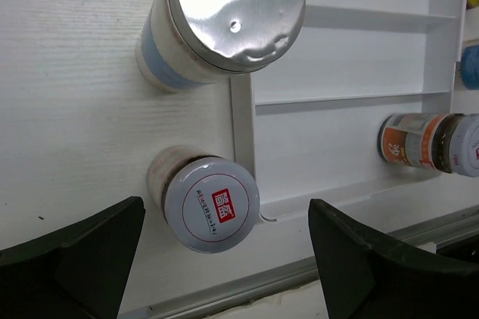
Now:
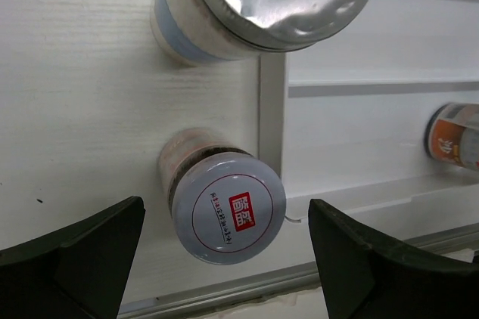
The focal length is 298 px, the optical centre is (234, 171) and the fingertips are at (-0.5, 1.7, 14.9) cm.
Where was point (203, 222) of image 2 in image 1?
[192, 216]
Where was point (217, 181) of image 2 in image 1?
[201, 180]
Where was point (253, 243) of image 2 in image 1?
[234, 232]
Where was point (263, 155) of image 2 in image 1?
[239, 165]
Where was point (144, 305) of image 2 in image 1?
[138, 316]
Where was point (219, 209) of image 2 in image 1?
[205, 204]
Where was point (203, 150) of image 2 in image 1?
[188, 158]
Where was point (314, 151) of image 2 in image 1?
[283, 160]
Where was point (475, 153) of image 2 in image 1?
[417, 152]
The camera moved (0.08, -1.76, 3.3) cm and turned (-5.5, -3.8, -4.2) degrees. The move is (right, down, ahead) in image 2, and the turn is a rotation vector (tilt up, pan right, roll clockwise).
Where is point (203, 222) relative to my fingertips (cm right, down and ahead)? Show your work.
In image 1: (192, 216)
Lens distortion: small
With the camera's turn undone = (192, 216) rotated by (5.5, 3.8, 4.2) degrees = (210, 184)
Shift in y = 184 - 222 = -38 px
Pixels from centre = 184 - 171 = 13 px
Depth = (focal length * move down - pixels from centre * move ahead) / shift = (298 * (-1.76) - 13 * 3.3) / (-38) = (-524.48 - 42.9) / (-38) = -567.38 / (-38) = 14.9 cm
Right of the camera = (x - centre x) * depth / focal length = (203 - 234) * 14.9 / 298 = -1.6 cm
Down from the camera = (y - centre y) * depth / focal length = (222 - 171) * 14.9 / 298 = 2.5 cm
Offset = (right, down, depth) - fingertips = (-1.6, 2.5, 14.9) - (-0.5, 1.7, 14.9) = (-1.1, 0.8, 0.0) cm
Is that point where the fingertips would close? yes
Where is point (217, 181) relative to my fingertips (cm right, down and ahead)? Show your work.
In image 1: (201, 180)
Lens distortion: small
With the camera's turn undone = (201, 180) rotated by (5.5, 3.8, 4.2) degrees = (221, 150)
Shift in y = 150 - 181 = -31 px
Pixels from centre = 150 - 171 = -21 px
Depth = (focal length * move down - pixels from centre * move ahead) / shift = (298 * (-1.76) - (-21) * 3.3) / (-31) = (-524.48 - (-69.3)) / (-31) = -455.18 / (-31) = 14.7 cm
Right of the camera = (x - centre x) * depth / focal length = (217 - 234) * 14.7 / 298 = -0.8 cm
Down from the camera = (y - centre y) * depth / focal length = (181 - 171) * 14.7 / 298 = 0.5 cm
Offset = (right, down, depth) - fingertips = (-0.8, 0.5, 14.7) - (-0.5, 1.7, 14.9) = (-0.3, -1.2, -0.2) cm
Is that point where the fingertips would close? maybe
